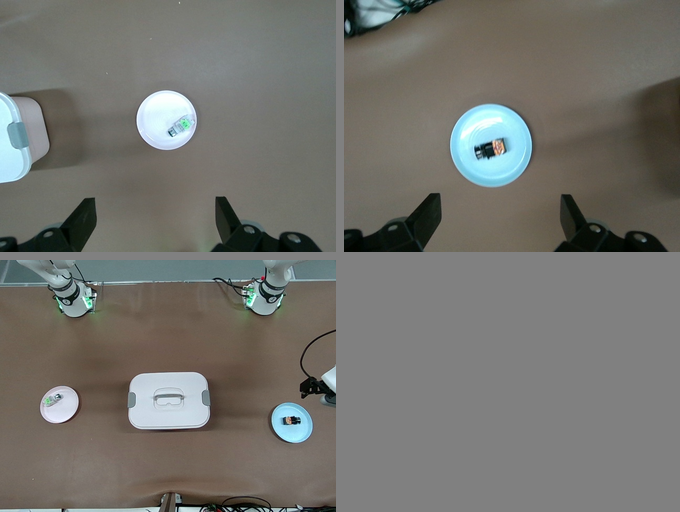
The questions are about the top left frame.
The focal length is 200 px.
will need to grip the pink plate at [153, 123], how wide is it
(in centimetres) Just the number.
18.6
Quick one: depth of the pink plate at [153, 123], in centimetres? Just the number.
63.9
